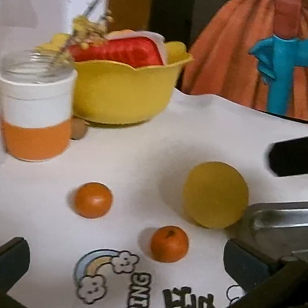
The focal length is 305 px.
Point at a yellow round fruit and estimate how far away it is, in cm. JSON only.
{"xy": [215, 195], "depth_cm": 23.8}
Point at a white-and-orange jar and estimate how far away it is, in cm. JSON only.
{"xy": [36, 112], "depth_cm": 28.5}
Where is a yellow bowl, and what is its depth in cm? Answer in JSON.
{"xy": [128, 93], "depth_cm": 35.1}
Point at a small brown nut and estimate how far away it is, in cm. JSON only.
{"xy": [79, 129], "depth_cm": 36.3}
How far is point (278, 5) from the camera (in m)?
0.602
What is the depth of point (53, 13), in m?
0.414
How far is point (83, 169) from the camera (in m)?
0.318
